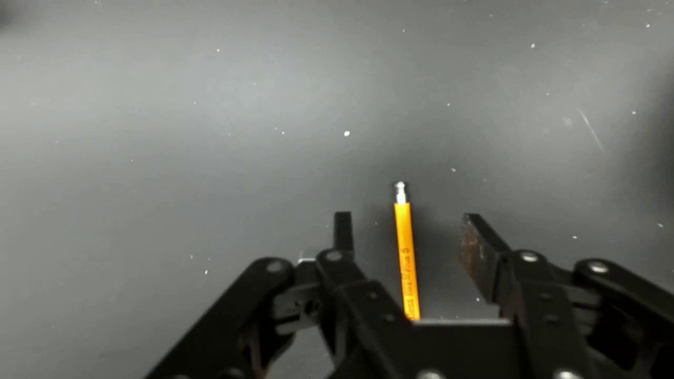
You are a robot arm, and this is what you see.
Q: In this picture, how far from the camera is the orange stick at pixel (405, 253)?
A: Roughly 210 millimetres from the viewpoint.
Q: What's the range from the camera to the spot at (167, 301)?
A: Its depth is about 245 millimetres.
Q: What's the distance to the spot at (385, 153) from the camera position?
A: Looks like 208 millimetres.
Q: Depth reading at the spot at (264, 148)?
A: 220 millimetres from the camera.
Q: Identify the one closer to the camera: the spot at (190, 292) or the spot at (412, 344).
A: It looks like the spot at (412, 344) is nearer.
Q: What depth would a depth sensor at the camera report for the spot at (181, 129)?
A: Roughly 227 millimetres from the viewpoint.
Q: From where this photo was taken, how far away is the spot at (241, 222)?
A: Depth: 229 millimetres.
